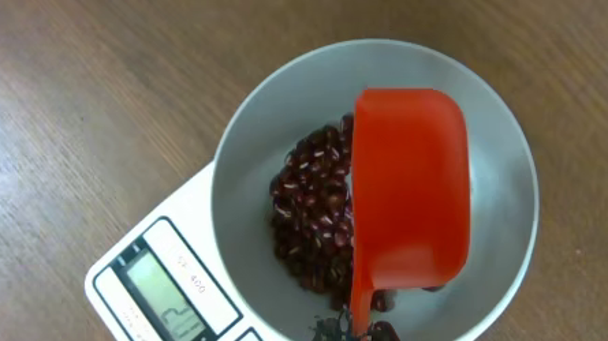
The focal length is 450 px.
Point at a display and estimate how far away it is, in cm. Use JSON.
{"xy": [174, 313], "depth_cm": 22.3}
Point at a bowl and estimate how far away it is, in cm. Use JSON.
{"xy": [308, 93], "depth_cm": 18.6}
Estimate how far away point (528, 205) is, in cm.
16.2
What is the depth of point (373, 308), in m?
0.20
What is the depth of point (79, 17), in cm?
27.8
